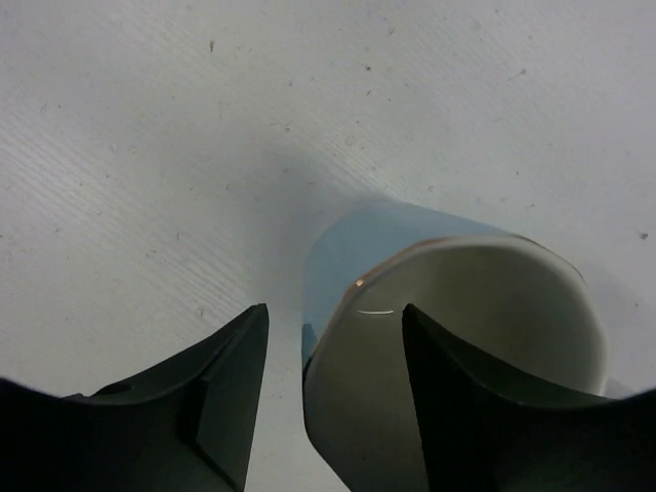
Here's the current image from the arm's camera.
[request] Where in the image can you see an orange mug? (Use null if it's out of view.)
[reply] null
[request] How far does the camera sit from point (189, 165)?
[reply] I'd estimate 18.8 cm.
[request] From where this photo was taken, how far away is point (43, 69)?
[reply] It's 17.5 cm away.
